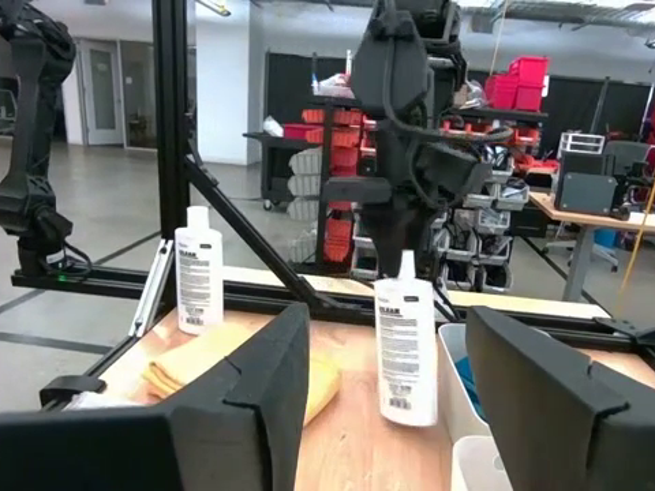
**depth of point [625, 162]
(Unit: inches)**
88.8 inches

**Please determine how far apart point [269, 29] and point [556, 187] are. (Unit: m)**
4.207 meters

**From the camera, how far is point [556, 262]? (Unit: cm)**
366.5 centimeters

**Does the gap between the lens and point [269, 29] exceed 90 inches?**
Yes

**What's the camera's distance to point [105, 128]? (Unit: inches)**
217.1 inches

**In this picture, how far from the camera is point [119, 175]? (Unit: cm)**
530.2 centimeters

